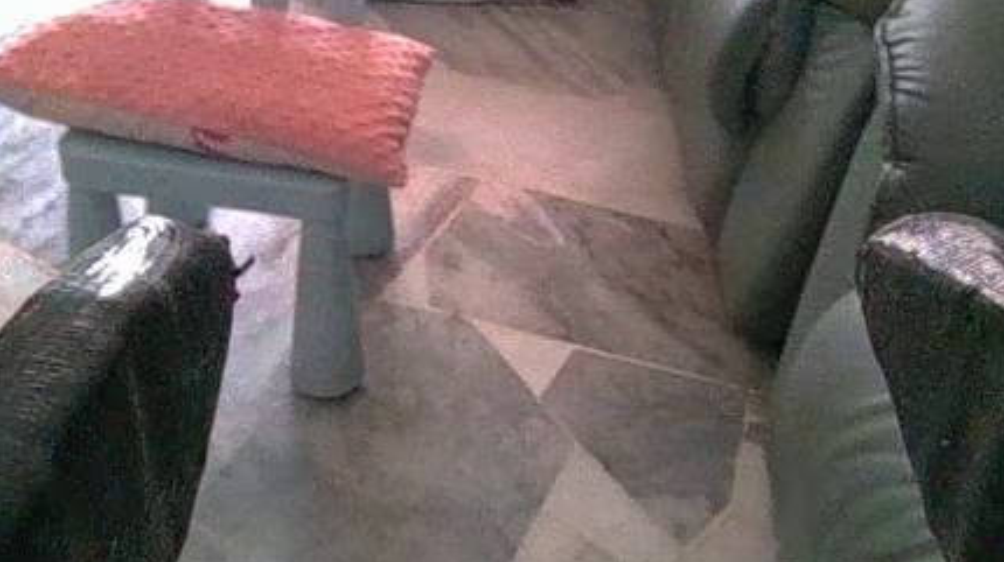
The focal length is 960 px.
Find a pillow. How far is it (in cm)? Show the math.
Location: (192, 73)
Endpoints: (9, 43), (414, 111)
Size in the image = sqrt((414 - 9)^2 + (111 - 43)^2) = 411 px
Physical size: about 40.5 cm
Distance = focal length * physical size / size in the image = 960 * 40.5 / 411 = 94.6 cm
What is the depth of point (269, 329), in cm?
114.3
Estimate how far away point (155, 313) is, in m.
0.077
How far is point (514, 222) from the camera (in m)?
1.378
